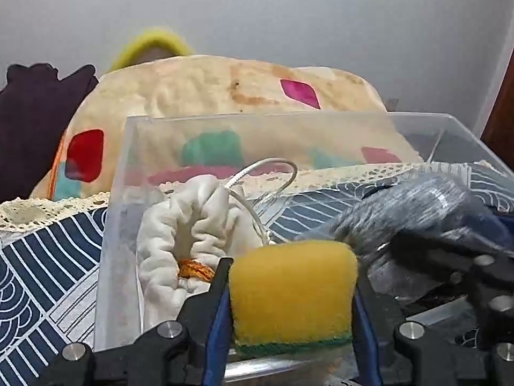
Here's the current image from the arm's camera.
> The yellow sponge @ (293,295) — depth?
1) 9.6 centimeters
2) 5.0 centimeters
1
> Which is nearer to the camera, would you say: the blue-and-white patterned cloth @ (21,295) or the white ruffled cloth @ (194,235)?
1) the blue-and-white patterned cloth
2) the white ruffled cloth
2
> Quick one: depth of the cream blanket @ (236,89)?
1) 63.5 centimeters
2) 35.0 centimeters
1
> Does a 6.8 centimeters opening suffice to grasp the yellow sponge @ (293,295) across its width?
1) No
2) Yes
2
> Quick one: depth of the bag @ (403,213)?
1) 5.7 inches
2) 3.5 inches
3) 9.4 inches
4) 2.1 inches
1
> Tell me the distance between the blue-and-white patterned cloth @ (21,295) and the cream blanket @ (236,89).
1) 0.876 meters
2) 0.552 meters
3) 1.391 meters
2
